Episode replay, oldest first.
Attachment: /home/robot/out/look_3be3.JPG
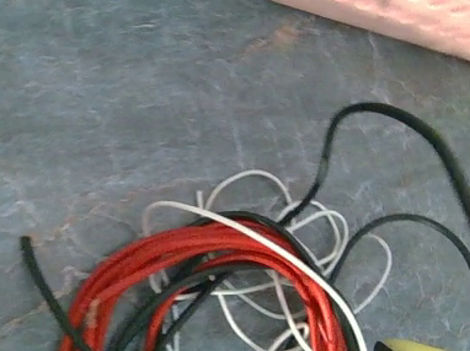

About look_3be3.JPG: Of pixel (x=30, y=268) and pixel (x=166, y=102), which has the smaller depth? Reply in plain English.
Pretty sure it's pixel (x=30, y=268).

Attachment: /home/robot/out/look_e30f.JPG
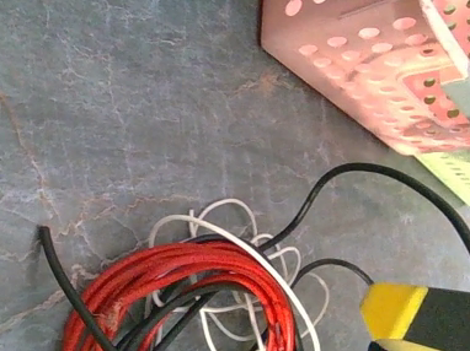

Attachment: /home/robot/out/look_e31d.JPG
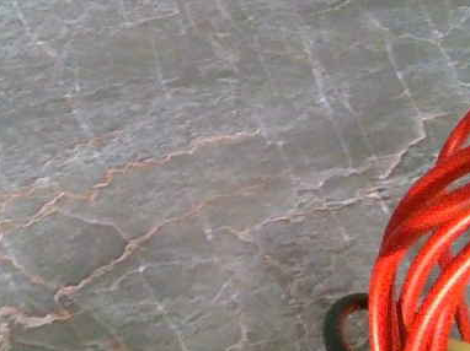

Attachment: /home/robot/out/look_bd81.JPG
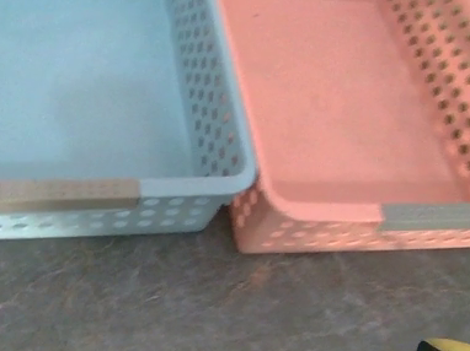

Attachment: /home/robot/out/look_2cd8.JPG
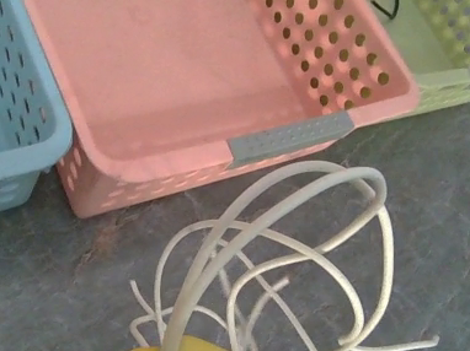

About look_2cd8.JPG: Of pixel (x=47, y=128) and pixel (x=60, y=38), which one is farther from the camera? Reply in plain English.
Pixel (x=60, y=38) is the more distant one.

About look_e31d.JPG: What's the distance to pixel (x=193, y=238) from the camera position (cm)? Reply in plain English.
Roughly 10.5 centimeters.

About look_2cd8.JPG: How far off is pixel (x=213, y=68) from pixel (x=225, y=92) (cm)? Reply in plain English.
I get 2.1 centimeters.

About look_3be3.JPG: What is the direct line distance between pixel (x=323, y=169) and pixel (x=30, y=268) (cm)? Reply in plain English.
They're about 14.2 centimeters apart.

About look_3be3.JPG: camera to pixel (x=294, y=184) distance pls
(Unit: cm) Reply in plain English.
The depth is 22.5 centimeters.

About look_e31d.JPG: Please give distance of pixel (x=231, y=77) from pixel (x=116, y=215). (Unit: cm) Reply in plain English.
About 4.2 centimeters.

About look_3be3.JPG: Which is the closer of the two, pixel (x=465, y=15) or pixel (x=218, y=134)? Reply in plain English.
It's pixel (x=218, y=134).

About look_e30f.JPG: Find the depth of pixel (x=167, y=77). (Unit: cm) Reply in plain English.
It's 20.3 centimeters away.

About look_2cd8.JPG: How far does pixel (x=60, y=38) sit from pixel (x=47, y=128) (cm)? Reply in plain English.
They're about 12.8 centimeters apart.

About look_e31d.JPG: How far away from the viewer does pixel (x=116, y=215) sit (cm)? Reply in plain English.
10.1 centimeters.

